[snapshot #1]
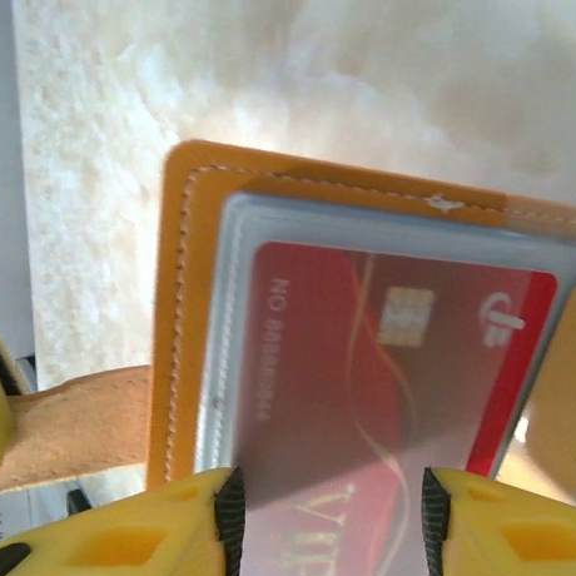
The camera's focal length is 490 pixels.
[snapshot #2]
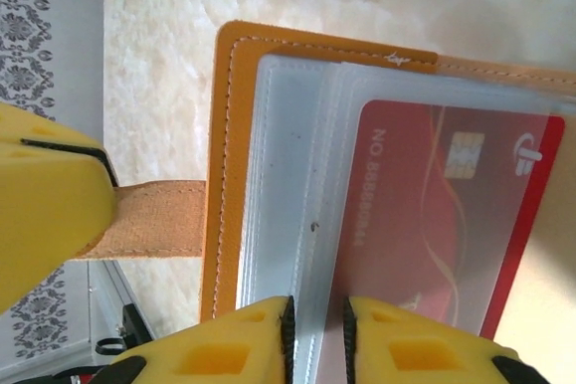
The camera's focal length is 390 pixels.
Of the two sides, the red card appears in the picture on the right.
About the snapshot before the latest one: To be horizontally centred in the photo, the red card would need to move left.
